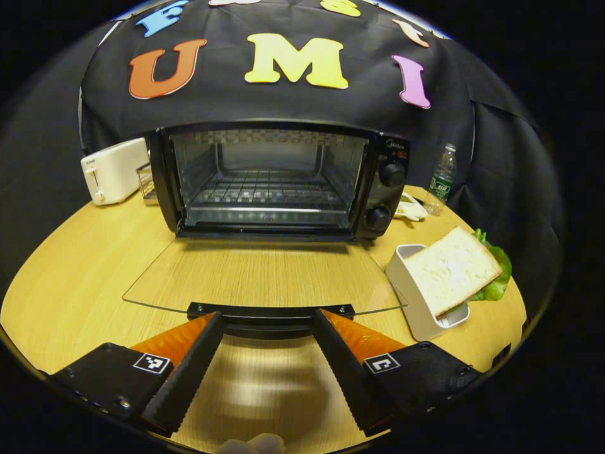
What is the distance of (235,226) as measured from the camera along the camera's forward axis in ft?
0.87

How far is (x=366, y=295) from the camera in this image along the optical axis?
8.90 inches

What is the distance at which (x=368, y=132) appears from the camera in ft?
0.66

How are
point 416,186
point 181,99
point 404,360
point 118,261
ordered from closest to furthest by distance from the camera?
point 404,360 → point 118,261 → point 181,99 → point 416,186

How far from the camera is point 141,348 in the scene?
62 mm

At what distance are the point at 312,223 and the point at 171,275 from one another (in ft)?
0.69

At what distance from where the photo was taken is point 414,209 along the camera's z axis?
423mm

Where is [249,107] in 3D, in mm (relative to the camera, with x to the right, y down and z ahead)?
(-137, -396, 473)

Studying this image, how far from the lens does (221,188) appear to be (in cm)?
33.0

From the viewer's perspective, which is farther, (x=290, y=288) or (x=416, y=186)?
(x=416, y=186)

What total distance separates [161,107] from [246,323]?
2.272 ft

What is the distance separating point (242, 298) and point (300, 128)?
0.723 feet

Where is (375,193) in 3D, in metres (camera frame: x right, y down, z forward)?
(0.096, -0.049, 0.247)

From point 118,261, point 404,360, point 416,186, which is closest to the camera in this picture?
point 404,360

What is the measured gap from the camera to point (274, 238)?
0.28 meters

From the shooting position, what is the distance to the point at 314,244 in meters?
0.30

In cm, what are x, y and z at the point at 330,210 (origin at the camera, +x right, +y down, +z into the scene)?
(4.1, -2.6, 28.6)

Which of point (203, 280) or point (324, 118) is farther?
point (324, 118)

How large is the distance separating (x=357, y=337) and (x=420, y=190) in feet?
2.22

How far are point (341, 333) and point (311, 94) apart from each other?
642mm

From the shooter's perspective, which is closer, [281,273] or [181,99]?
[281,273]

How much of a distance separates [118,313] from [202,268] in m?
0.14

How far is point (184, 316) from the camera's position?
0.17 m
